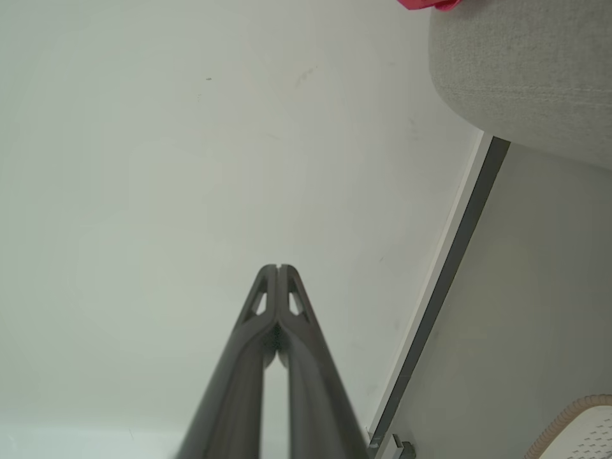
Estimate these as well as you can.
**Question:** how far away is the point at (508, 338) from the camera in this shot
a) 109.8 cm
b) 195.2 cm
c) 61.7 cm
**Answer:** c)

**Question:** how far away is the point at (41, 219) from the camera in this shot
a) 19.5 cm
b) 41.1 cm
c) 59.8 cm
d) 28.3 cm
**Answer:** c)

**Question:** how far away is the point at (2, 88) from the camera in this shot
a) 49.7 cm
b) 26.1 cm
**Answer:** a)

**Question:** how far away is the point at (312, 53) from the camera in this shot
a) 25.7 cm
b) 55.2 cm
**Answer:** b)

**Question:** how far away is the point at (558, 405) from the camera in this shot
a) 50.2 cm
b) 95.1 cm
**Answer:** a)

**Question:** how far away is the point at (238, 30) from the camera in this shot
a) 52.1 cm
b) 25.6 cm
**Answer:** a)

